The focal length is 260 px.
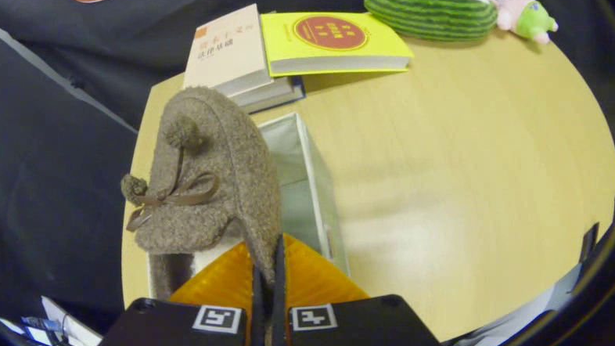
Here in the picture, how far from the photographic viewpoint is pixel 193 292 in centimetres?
8.9

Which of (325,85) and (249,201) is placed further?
(325,85)

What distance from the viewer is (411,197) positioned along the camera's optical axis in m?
0.351

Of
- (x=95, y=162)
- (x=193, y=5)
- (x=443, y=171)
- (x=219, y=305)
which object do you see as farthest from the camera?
(x=95, y=162)

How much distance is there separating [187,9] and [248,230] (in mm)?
667

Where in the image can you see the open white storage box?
[309,179]

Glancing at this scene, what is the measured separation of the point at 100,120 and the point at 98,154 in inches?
5.41

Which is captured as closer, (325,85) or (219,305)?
(219,305)

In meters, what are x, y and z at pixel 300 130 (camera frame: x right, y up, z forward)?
(-0.006, 0.046, 0.237)

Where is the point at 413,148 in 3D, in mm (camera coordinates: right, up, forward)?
(168, 39, 380)

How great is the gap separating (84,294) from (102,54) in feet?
2.983

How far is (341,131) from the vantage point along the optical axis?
0.425 meters

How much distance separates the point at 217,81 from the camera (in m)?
0.369

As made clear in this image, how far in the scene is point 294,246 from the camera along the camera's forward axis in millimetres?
136

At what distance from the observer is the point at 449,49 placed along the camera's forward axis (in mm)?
432

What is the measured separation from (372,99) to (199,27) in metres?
0.502

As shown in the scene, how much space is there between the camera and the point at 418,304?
0.283m

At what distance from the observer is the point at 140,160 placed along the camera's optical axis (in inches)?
20.82
